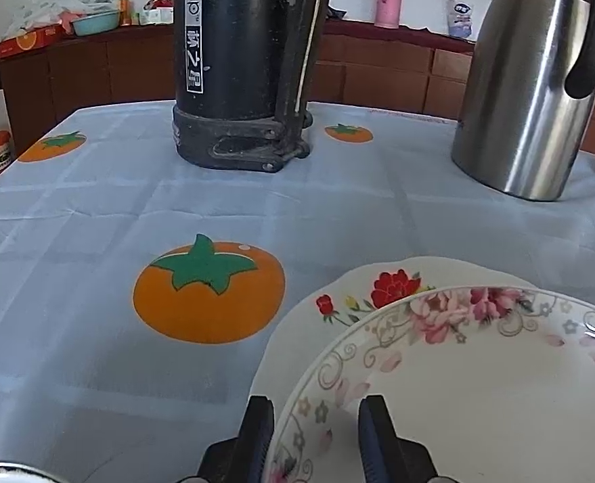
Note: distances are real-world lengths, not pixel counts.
Q: Can you estimate how far the spot at x=543, y=310 is from the spot at x=101, y=381?
A: roughly 8 in
Q: Can you estimate how far the spot at x=341, y=92 is from the spot at x=456, y=74?
A: roughly 22 in
Q: Can you estimate how far the spot at x=369, y=118 is from the spot at x=59, y=342?
A: roughly 17 in
